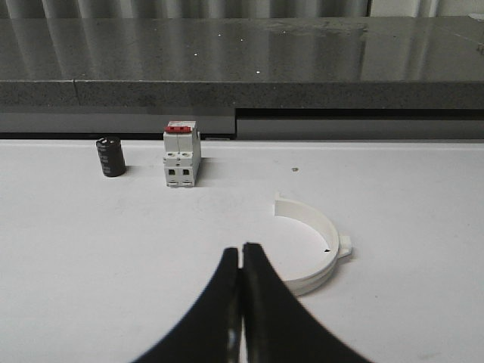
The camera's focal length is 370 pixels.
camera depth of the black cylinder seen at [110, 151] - 47.6 centimetres
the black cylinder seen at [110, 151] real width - 2.7 centimetres
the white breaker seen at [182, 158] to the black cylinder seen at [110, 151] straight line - 10.0 centimetres
